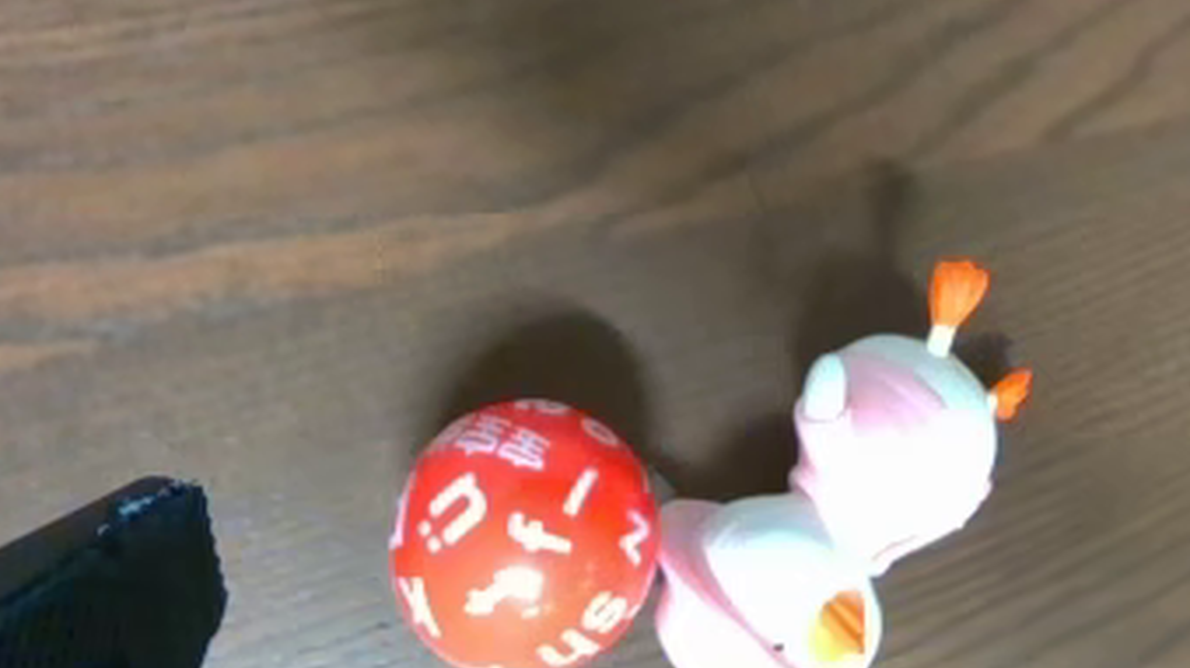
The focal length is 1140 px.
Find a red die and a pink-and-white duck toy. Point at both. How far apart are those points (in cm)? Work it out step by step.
Red die: pixel (523, 543), depth ≈ 24.6 cm
Pink-and-white duck toy: pixel (771, 557), depth ≈ 27.6 cm
Difference in the image plane ≈ 5.6 cm
Depth difference = 27.6 − 24.6 = 3.0 cm
Distance = √(difference in the image plane² + depth difference²) = √(5.6² + 3.0²) = 6.4 cm
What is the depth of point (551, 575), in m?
0.247
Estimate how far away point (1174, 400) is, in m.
0.359
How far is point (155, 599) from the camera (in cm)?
9.1
